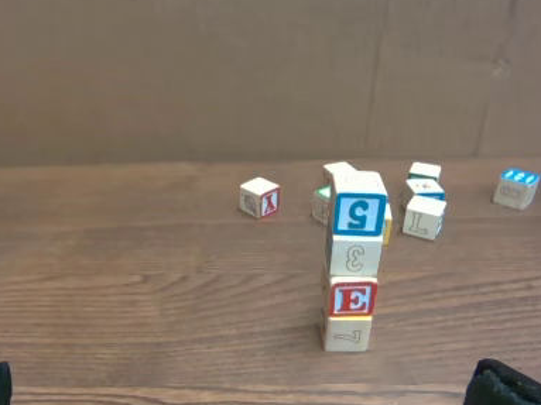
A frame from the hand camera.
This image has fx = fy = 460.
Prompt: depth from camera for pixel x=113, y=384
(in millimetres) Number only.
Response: 287

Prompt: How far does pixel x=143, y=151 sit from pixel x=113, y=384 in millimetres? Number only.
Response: 396

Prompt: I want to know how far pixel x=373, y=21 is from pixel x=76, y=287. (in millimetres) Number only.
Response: 441

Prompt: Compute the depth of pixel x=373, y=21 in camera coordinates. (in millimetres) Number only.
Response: 559

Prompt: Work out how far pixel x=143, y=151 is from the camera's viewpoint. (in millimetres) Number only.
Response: 627

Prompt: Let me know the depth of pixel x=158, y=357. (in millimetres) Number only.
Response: 310

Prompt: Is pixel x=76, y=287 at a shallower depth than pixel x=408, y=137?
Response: yes

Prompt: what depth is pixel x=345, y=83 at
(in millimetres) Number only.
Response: 594

